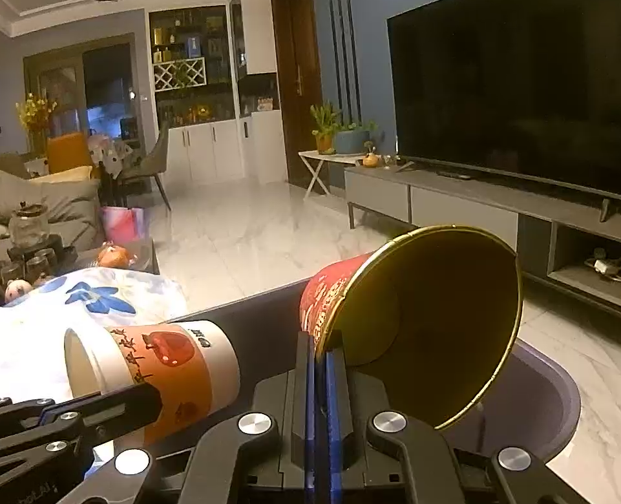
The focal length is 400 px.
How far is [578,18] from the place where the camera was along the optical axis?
974 millimetres

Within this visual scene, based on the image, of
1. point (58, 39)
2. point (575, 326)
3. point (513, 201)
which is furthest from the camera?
point (58, 39)

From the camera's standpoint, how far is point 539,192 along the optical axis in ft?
4.69

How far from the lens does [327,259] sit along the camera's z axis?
207.9cm

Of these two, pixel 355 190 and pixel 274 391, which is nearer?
pixel 274 391

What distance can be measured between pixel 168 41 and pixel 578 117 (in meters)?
4.80

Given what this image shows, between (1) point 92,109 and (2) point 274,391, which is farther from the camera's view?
(1) point 92,109

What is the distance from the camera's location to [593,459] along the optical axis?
65.4 centimetres

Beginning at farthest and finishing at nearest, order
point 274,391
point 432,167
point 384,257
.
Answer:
point 432,167
point 384,257
point 274,391

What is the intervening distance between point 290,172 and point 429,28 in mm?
2902

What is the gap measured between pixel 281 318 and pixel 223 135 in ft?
16.20

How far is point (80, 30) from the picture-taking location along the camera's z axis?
3916 millimetres

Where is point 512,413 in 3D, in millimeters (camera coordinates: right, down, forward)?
(117, 94, 197)

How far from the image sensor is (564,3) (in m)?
1.00

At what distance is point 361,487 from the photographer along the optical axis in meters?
0.07

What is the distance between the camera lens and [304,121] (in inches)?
157.86

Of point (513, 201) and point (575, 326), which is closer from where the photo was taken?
point (575, 326)

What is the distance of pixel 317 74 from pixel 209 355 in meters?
3.72

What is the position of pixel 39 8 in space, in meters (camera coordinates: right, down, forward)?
(-3.295, -2.915, 3.313)

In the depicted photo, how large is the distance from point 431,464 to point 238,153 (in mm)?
5188

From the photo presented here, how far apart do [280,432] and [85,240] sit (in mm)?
1967

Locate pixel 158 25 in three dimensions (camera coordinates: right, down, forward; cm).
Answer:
(-196.1, -289.2, 426.9)

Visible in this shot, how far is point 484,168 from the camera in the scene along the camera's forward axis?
165.9 cm
